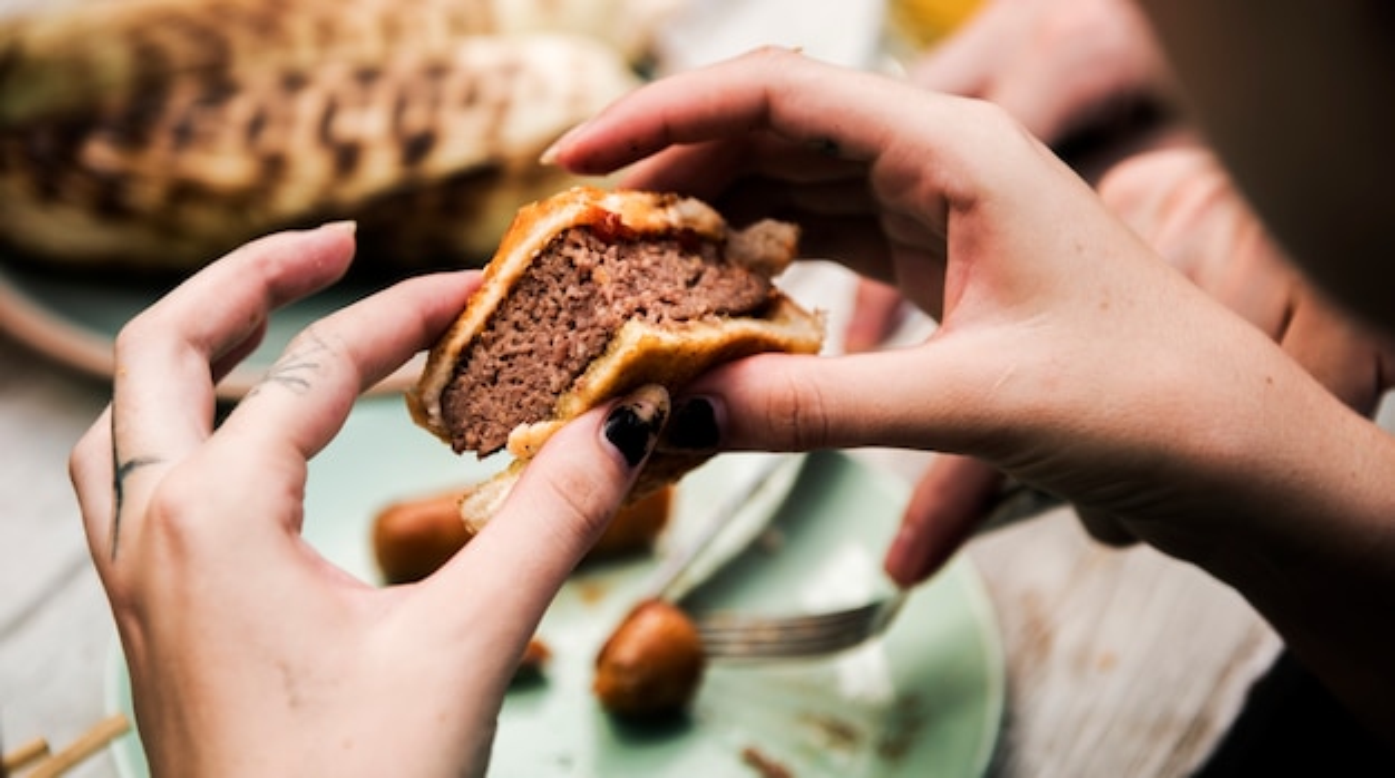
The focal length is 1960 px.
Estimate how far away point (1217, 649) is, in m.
0.459
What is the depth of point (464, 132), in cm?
53.1
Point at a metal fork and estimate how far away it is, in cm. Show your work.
Pixel: (836, 623)
Edge pixels: (711, 658), (1059, 502)
Apparent size = sqrt((1059 - 711)**2 + (658 - 502)**2) = 381 px
True size ~ 8.6 cm
Distance = focal length * true size / apparent size = 1960 * 8.6 / 381 = 44.2 cm
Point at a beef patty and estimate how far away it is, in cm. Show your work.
Pixel: (593, 315)
Edge pixels: (442, 404), (772, 221)
Apparent size = sqrt((772 - 442)**2 + (404 - 221)**2) = 377 px
True size ~ 7.1 cm
Distance = focal length * true size / apparent size = 1960 * 7.1 / 377 = 36.9 cm
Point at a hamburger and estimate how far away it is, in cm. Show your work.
Pixel: (600, 322)
Edge pixels: (413, 415), (796, 228)
Apparent size = sqrt((796 - 413)**2 + (415 - 228)**2) = 426 px
True size ~ 8.1 cm
Distance = focal length * true size / apparent size = 1960 * 8.1 / 426 = 37.3 cm
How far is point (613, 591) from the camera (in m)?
0.465
